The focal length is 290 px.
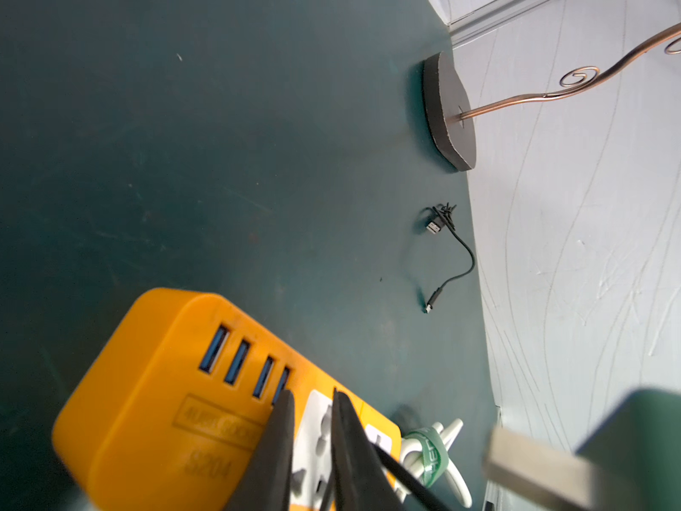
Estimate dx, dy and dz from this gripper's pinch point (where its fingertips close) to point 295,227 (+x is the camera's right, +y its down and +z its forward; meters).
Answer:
(-0.014, -0.061, 0.049)

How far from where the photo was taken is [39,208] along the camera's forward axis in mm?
65

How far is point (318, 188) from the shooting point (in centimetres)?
16.3

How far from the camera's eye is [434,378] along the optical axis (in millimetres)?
311

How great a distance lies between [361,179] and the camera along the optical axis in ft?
0.683

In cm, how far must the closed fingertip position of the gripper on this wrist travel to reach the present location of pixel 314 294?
6.5

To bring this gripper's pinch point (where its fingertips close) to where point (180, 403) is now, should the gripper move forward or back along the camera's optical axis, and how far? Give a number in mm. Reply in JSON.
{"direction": "back", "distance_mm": 35}

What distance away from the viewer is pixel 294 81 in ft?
0.492

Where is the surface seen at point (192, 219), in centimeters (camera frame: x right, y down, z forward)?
(-5.4, -1.2, 9.9)

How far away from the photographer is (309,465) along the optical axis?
92 mm

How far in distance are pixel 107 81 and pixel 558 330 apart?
713 mm

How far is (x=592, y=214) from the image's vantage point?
522 millimetres

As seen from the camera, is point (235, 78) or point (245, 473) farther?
point (235, 78)

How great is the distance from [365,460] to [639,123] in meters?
0.641

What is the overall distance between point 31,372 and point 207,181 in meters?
0.072

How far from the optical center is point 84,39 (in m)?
0.074

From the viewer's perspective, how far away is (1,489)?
58 mm

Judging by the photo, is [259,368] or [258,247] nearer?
[259,368]

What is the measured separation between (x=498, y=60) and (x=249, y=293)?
624mm

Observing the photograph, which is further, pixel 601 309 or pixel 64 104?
pixel 601 309

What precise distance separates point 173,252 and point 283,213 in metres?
0.057

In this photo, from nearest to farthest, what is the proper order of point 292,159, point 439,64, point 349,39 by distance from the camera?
1. point 292,159
2. point 349,39
3. point 439,64

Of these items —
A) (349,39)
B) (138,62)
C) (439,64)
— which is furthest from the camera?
(439,64)

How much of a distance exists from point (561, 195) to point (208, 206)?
614 mm

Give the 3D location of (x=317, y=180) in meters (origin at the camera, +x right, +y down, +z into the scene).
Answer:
(-0.014, -0.040, 0.163)

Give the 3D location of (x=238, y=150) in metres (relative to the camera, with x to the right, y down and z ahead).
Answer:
(-0.044, -0.042, 0.118)

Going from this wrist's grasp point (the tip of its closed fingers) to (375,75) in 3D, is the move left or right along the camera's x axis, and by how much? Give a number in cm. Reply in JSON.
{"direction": "right", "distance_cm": 3.8}
